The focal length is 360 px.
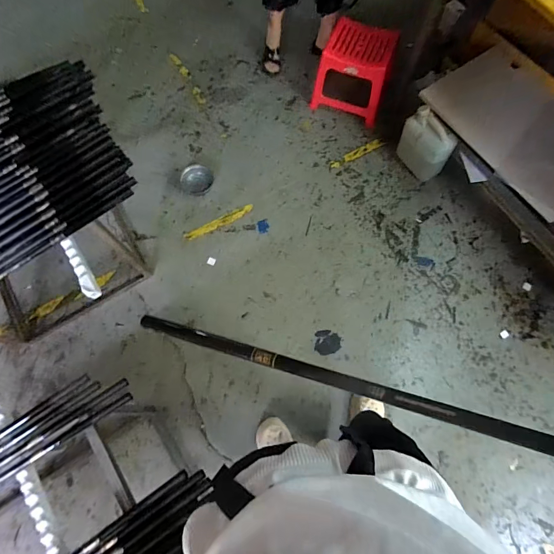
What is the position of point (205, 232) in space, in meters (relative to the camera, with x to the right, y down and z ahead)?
(-0.288, -0.178, 1.447)

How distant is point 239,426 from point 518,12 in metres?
1.756

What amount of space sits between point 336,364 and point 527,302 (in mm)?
737

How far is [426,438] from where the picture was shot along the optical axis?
1.175 metres

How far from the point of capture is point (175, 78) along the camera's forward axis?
165.9 centimetres

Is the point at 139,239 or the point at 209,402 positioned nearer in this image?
the point at 209,402

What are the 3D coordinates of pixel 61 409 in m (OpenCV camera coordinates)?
(-0.476, 0.291, 0.791)

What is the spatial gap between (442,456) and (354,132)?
4.212 ft

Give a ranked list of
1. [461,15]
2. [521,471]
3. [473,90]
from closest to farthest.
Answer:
[521,471] < [473,90] < [461,15]

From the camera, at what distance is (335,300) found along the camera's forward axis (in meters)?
1.349

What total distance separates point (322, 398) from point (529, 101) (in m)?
1.223

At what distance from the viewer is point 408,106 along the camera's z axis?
1387 millimetres

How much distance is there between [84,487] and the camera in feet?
3.871

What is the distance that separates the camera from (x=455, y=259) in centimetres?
138.6

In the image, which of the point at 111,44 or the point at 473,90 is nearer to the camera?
the point at 473,90

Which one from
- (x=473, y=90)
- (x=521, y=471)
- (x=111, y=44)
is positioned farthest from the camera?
(x=111, y=44)

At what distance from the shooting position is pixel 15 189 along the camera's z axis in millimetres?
838

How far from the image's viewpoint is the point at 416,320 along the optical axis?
1.306 metres

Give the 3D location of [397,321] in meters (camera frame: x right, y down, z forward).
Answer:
(0.442, 0.164, 1.314)

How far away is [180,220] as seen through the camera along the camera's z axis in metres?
1.455

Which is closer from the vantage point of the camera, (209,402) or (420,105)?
(209,402)

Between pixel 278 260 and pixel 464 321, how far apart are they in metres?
0.717

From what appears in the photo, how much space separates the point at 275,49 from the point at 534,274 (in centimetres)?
143.3
